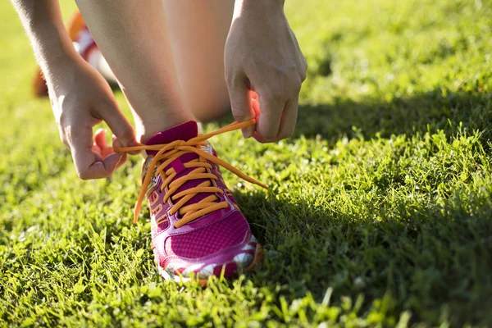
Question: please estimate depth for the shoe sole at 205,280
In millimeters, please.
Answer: 638 mm.

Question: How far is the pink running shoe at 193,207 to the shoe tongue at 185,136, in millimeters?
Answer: 88 mm.

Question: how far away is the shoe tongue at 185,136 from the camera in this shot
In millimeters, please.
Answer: 735 mm.

